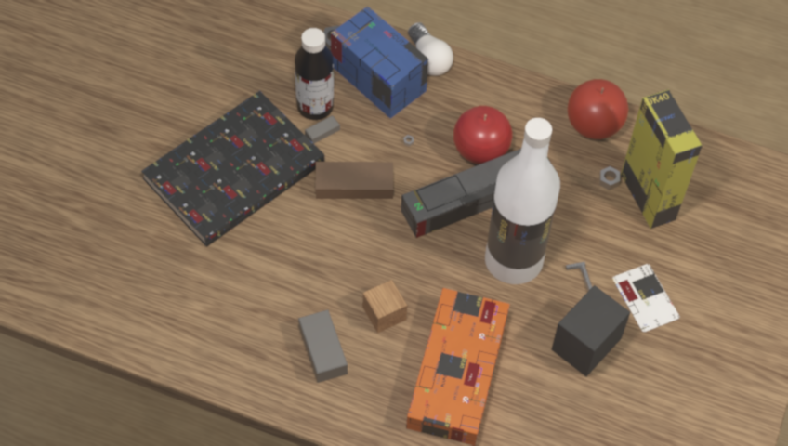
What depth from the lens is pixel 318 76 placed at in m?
2.053

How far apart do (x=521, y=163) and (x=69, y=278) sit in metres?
0.609

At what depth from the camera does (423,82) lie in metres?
2.140

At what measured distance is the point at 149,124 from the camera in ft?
6.979

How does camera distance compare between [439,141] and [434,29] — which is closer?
[439,141]

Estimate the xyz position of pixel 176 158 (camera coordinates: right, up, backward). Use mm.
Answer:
(-289, 86, -2077)

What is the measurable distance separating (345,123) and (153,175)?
27.1 centimetres

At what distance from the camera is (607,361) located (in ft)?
6.443

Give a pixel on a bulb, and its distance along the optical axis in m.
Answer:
(431, 49), 2.144 m

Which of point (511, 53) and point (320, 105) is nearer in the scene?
point (320, 105)

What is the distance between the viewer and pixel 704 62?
128.41 inches

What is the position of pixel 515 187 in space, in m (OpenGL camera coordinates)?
(0.143, 0.042, -1.845)

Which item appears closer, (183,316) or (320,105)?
(183,316)

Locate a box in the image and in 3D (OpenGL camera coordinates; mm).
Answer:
(660,158), at (333, 81, -1958)

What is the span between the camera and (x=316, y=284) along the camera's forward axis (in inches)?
79.08

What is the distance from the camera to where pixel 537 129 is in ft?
5.829

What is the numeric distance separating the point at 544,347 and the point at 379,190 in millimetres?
301

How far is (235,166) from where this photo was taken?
81.60 inches

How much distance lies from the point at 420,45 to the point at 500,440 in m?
0.579
